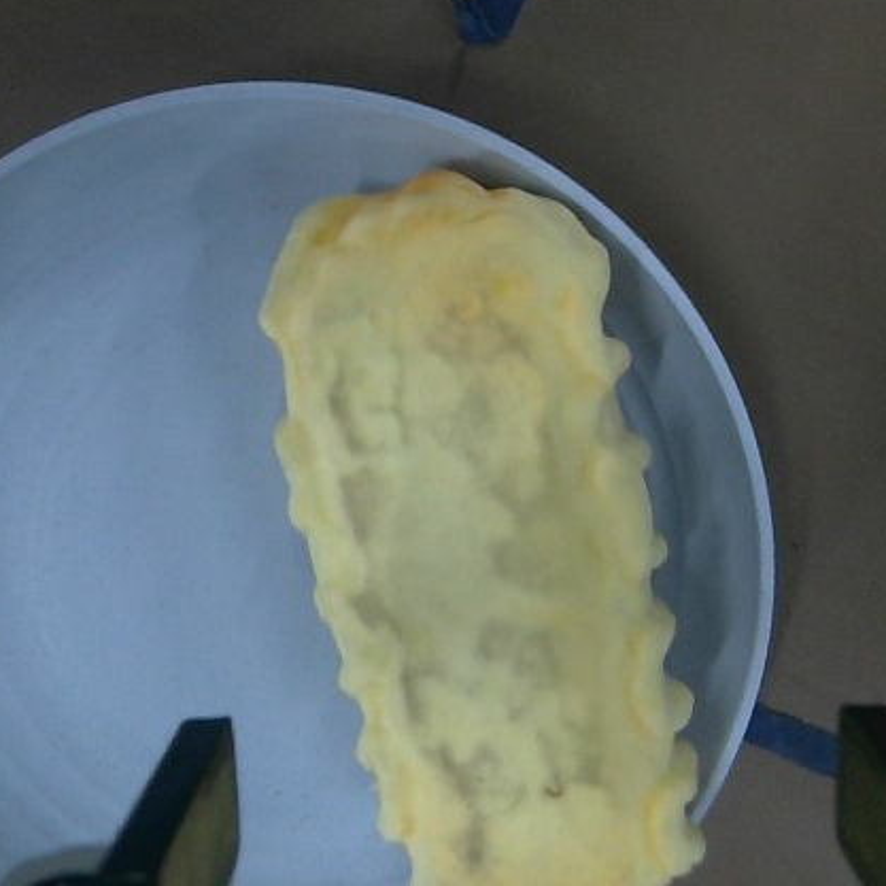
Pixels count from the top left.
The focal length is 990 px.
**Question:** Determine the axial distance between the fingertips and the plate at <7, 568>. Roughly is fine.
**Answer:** 6 centimetres

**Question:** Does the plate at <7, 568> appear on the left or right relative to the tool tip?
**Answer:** Left

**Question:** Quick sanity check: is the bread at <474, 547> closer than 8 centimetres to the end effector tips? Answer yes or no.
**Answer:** Yes

